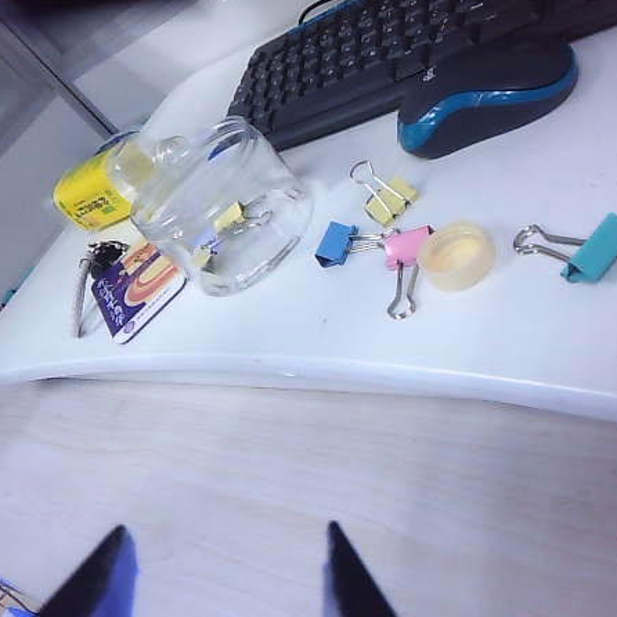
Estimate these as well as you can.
The z-distance from the camera to the pink clip at pixel (401, 246) is 31 cm.
The lateral move that lines the hand up with the blue clip at pixel (598, 251) is 12 cm right.
With respect to the gripper tips, the lateral displacement of the blue computer mouse is 10 cm right.
